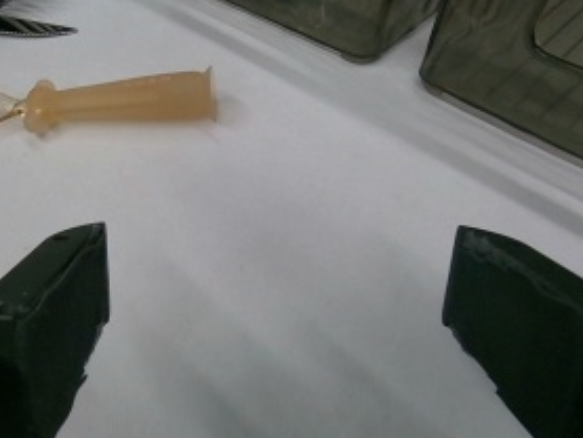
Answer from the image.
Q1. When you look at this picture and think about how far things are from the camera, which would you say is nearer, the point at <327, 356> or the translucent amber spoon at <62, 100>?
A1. The point at <327, 356>.

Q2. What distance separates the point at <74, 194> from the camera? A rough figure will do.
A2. Roughly 16 cm.

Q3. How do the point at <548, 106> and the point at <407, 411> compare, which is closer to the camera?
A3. The point at <407, 411>.

